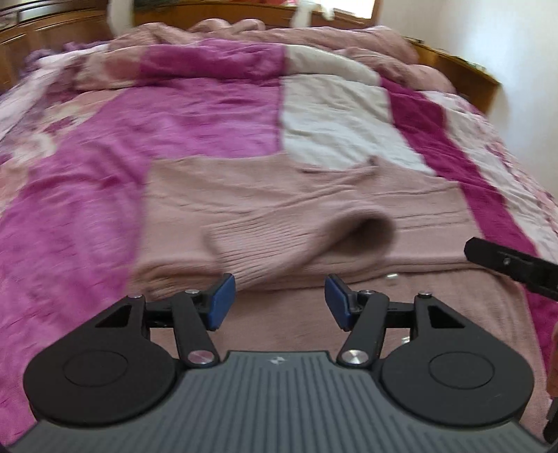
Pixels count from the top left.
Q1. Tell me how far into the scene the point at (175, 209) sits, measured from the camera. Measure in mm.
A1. Around 243 mm.

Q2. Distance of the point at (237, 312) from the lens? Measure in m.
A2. It's about 0.194 m away.

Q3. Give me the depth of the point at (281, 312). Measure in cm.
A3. Looks like 20.0 cm.

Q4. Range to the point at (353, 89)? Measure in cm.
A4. 58.5 cm from the camera.

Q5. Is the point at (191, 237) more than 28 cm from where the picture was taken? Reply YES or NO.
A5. NO.

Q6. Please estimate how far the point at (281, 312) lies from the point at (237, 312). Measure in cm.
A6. 3.5 cm or so.

